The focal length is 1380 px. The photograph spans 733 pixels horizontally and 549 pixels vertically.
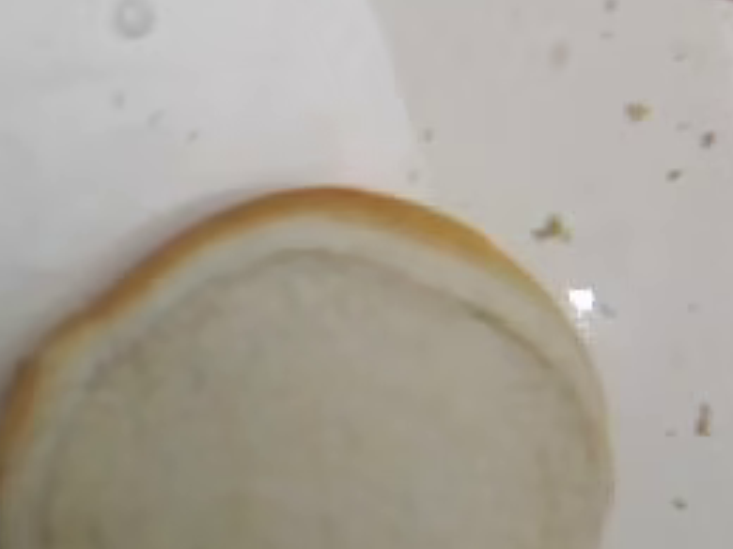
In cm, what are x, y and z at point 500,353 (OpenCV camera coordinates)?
(2.1, 1.2, 21.5)

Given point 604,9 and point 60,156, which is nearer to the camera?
point 60,156

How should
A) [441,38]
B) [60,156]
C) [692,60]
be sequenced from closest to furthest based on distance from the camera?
[60,156] → [441,38] → [692,60]

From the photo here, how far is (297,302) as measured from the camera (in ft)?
0.66

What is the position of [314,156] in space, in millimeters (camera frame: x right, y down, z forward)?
(-8, -18, 211)

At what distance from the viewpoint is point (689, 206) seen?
0.24 m

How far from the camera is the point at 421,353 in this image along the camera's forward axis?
0.692 ft

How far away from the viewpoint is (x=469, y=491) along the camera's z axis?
0.21 metres

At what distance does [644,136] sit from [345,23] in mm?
59

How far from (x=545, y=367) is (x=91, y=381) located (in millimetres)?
70

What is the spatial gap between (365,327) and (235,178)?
0.03 metres

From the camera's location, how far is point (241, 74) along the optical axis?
0.672 ft

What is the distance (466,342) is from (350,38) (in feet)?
0.17

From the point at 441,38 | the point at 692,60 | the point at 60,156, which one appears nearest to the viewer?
the point at 60,156

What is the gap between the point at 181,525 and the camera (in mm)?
199

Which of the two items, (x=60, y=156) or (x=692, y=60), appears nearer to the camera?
(x=60, y=156)

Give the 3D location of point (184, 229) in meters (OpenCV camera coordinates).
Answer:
(-0.027, -0.007, 0.203)

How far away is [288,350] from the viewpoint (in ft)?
0.66

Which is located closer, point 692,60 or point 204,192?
point 204,192

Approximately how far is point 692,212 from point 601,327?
0.03 m

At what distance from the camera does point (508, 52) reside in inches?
8.81

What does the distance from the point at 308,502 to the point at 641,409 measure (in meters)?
0.07

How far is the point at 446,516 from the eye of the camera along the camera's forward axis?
215 mm
